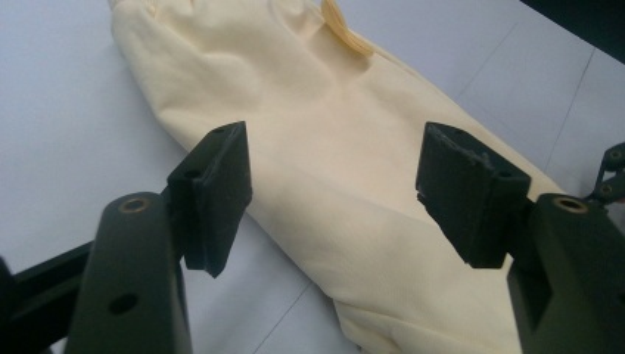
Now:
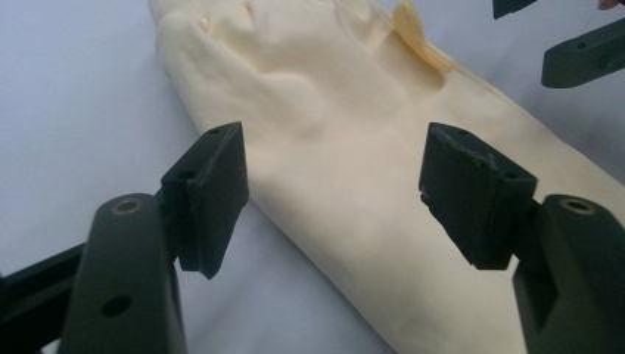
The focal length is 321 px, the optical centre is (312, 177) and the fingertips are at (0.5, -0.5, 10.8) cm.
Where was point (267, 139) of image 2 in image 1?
[206, 108]
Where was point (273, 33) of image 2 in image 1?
[211, 18]
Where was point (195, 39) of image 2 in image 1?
[142, 21]
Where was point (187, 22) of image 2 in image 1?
[136, 7]
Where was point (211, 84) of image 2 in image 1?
[155, 58]
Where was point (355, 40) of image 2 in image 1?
[289, 30]
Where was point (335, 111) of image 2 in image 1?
[269, 88]
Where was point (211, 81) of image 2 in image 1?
[155, 55]
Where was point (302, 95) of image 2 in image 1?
[239, 72]
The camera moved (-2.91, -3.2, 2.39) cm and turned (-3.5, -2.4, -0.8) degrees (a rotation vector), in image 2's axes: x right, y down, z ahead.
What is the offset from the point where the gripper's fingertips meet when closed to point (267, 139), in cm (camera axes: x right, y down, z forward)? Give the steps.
Match in image 1: (206, 108)
Lens distortion: small
Without the rotation = (206, 108) rotated by (3.5, 2.4, 0.8) degrees = (220, 87)
Parallax in y = 87 - 139 = -52 px
Pixels from centre = 87 - 177 = -90 px
Depth = (focal length * move down - pixels from centre * move ahead) / parallax = (321 * (-3.2) - (-90) * 2.39) / (-52) = (-1027.2 - (-215.1)) / (-52) = -812.1 / (-52) = 15.6 cm
Right of the camera = (x - centre x) * depth / focal length = (267 - 312) * 15.6 / 321 = -2.2 cm
Down from the camera = (y - centre y) * depth / focal length = (139 - 177) * 15.6 / 321 = -1.8 cm
Offset = (right, down, depth) - fingertips = (-2.2, -1.8, 15.6) - (0.5, -0.5, 10.8) = (-2.7, -1.3, 4.8) cm
Between the fingers? no
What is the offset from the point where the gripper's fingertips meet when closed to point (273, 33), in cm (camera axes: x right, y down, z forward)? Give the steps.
Match in image 1: (211, 18)
Lens distortion: small
Without the rotation = (211, 18) rotated by (3.5, 2.4, 0.8) degrees = (225, -6)
Parallax in x = 225 - 273 = -48 px
Pixels from centre = 225 - 312 = -87 px
Depth = (focal length * move right - pixels from centre * move ahead) / parallax = (321 * (-2.91) - (-87) * 2.39) / (-48) = (-934.11 - (-207.93)) / (-48) = -726.18 / (-48) = 15.1 cm
Right of the camera = (x - centre x) * depth / focal length = (273 - 312) * 15.1 / 321 = -1.8 cm
Down from the camera = (y - centre y) * depth / focal length = (33 - 177) * 15.1 / 321 = -6.8 cm
Offset = (right, down, depth) - fingertips = (-1.8, -6.8, 15.1) - (0.5, -0.5, 10.8) = (-2.3, -6.3, 4.3) cm
Between the fingers? no
